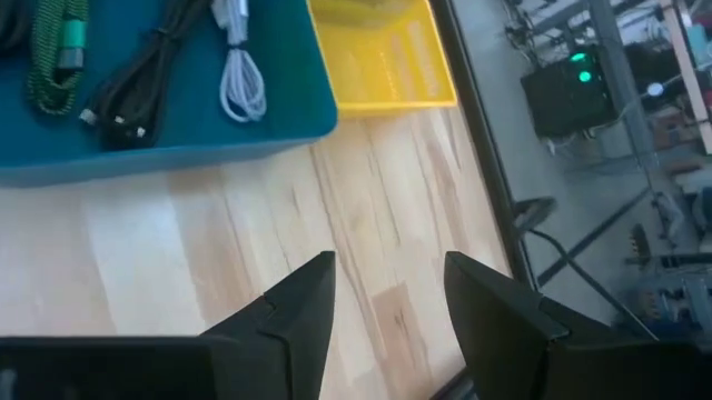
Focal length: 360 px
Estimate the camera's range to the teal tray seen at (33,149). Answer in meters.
The depth of the teal tray seen at (33,149) is 0.189 metres.
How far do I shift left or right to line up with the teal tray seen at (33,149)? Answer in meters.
The left/right displacement of the teal tray seen at (33,149) relative to the tool tip is 0.182 metres to the left.
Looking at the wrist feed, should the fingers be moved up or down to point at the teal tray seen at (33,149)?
For the jaws to point directly at the teal tray seen at (33,149), the camera frame direction is up.
